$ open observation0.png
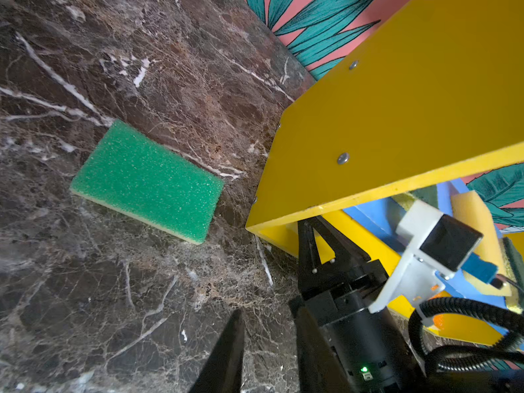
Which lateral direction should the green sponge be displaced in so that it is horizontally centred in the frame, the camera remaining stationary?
right

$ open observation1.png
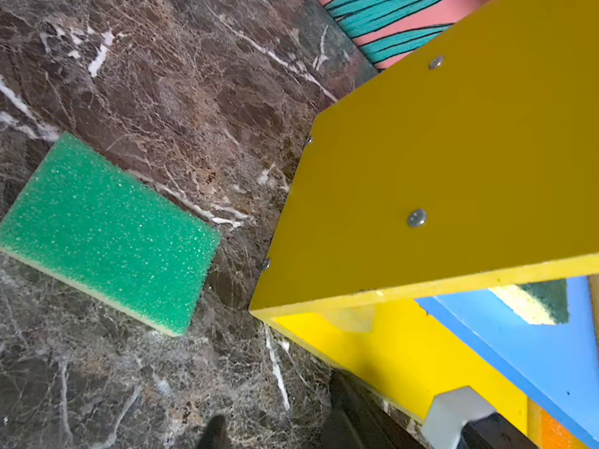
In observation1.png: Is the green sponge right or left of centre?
left

